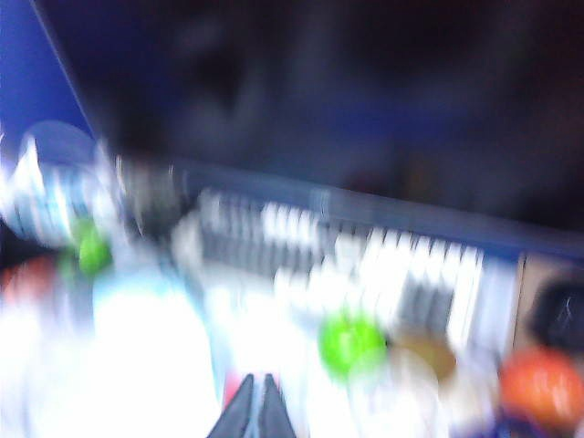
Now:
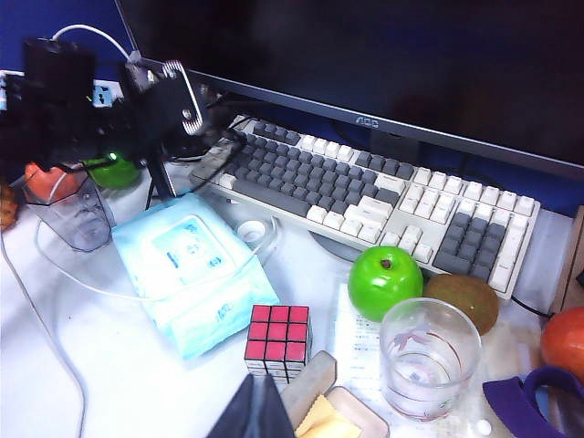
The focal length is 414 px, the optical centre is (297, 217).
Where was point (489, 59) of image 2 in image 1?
[411, 142]
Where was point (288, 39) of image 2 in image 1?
[246, 132]
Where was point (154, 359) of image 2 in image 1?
out of view
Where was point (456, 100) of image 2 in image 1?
[391, 175]
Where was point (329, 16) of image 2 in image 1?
[279, 114]
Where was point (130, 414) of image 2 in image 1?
out of view
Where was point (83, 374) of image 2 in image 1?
out of view
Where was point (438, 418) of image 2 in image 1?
out of view
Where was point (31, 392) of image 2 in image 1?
out of view
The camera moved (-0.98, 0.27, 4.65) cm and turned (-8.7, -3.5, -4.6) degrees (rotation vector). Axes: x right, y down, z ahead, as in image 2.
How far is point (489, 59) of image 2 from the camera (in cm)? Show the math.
In image 1: (411, 142)
Lens distortion: small
With the camera's turn undone = (411, 142) rotated by (8.7, 3.5, 4.6) degrees = (452, 84)
Shift in x = 452 - 489 = -37 px
Pixels from centre = 452 - 297 = 155 px
Depth = (focal length · move right - pixels from centre · move ahead) / shift = (414 · (-0.98) - 155 · 4.65) / (-37) = (-405.72 - 720.75) / (-37) = -1126.47 / (-37) = 30.4 cm
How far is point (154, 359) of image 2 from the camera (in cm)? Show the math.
In image 1: out of view, so can't triangulate
Depth by eye ≈ 44.9 cm
